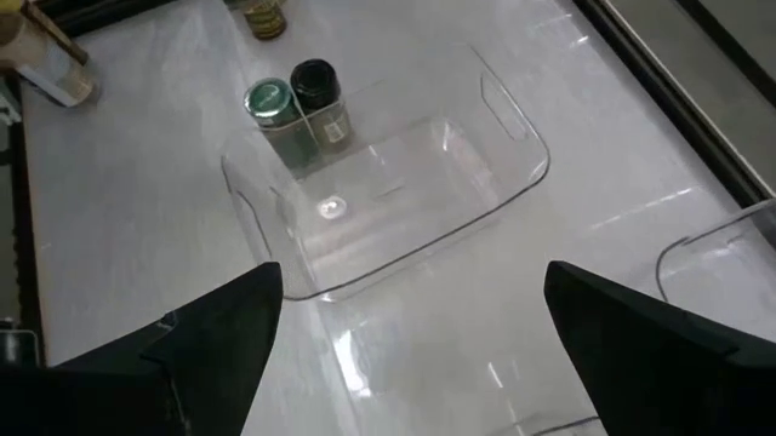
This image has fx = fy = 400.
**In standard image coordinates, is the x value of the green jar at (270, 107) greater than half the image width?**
No

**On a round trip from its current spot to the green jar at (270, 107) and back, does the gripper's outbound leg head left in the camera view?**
Yes

